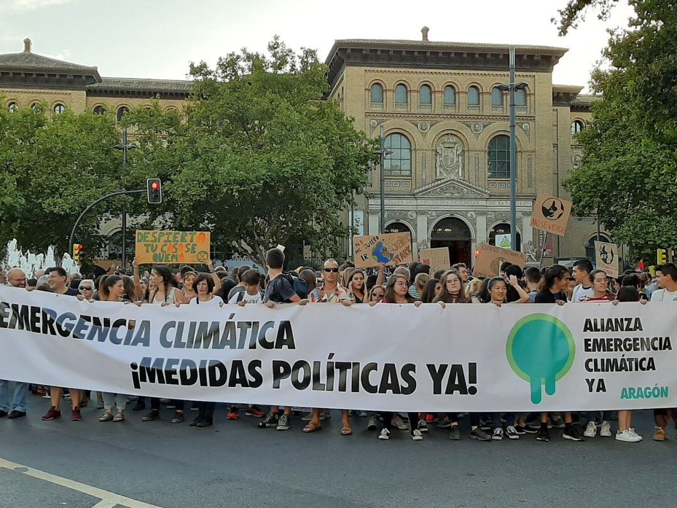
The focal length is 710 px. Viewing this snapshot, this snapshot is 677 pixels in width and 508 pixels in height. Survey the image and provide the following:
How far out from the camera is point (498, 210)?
43406 millimetres

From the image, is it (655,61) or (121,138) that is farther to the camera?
(121,138)

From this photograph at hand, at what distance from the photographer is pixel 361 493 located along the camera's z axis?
5.41 metres

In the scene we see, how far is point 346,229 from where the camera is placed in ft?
123

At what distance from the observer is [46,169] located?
35.1 m

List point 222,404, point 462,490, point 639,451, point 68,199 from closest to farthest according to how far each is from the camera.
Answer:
point 462,490 < point 639,451 < point 222,404 < point 68,199

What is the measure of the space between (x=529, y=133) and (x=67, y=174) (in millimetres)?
26860

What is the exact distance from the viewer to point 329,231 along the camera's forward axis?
119 feet

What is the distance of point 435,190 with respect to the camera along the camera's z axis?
42938mm

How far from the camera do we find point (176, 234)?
49.1 feet

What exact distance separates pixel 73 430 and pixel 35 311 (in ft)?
5.04

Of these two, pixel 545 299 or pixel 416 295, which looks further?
pixel 416 295

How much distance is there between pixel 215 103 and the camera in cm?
3450

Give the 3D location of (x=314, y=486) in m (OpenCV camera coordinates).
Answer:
(-0.19, 1.83, 5.61)

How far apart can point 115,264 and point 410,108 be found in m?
19.5

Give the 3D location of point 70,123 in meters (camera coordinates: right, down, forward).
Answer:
(-13.92, -6.79, 36.97)

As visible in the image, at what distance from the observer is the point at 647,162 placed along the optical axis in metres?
33.7

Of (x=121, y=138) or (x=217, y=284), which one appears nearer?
(x=217, y=284)

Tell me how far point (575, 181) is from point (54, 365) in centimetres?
3438

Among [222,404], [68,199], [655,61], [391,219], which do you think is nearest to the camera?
[222,404]

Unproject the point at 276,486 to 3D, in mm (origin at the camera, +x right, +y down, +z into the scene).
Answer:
(-490, 1825, 5594)

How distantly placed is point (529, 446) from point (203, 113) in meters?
30.7

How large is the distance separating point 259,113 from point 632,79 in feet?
76.6
